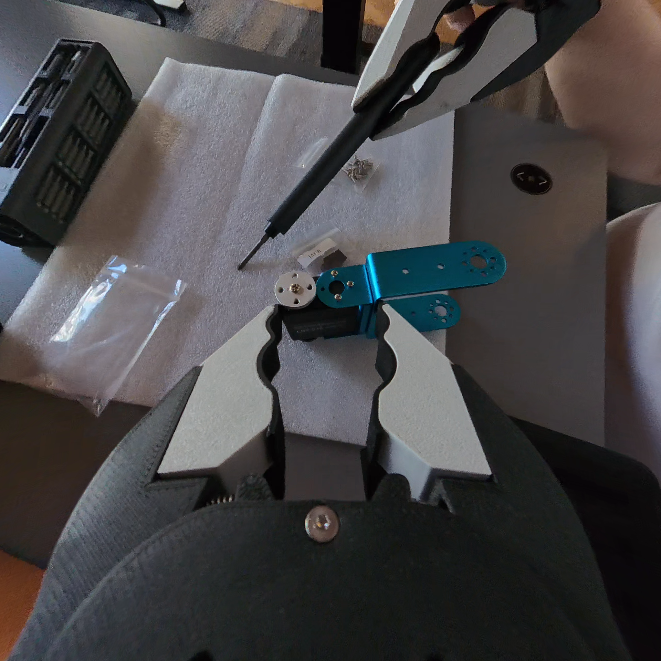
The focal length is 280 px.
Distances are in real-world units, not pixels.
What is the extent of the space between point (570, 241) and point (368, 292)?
197 millimetres

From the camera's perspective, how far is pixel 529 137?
0.254 meters

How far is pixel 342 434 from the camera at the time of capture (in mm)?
165

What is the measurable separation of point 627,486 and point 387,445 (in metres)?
0.168

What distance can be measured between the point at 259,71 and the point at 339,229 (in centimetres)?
20.2

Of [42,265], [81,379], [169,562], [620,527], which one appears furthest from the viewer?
[42,265]

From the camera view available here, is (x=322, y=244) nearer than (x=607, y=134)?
Yes

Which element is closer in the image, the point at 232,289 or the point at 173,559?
the point at 173,559

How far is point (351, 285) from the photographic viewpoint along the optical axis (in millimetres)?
136

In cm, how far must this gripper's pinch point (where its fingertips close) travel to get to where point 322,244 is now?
7.1

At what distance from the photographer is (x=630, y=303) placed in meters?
0.210

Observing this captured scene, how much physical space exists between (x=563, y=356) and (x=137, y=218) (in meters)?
0.319

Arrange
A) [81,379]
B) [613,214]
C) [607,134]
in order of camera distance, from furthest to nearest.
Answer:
1. [613,214]
2. [607,134]
3. [81,379]

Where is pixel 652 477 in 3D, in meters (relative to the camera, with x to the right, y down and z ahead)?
(0.174, 0.080, 0.150)

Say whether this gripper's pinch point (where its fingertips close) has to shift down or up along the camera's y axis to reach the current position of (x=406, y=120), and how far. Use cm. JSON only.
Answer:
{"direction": "up", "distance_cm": 12.1}

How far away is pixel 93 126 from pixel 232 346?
0.832 ft

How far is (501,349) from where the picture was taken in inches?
7.38

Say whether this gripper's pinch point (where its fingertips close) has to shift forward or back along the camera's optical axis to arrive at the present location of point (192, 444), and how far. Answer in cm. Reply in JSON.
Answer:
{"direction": "back", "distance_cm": 8.5}

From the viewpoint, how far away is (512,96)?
1.349 m

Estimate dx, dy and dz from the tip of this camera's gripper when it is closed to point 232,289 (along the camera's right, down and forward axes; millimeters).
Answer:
(-67, -14, 40)

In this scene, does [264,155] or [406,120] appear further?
[264,155]

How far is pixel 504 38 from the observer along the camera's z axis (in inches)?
6.20

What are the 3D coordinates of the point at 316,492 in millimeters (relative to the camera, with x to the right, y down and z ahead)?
(-8, 91, 156)

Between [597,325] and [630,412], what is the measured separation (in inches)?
2.56

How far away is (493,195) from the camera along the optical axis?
230 millimetres

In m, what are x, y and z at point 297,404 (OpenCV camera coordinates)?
(-0.020, 0.045, 0.169)

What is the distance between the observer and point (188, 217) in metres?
0.210
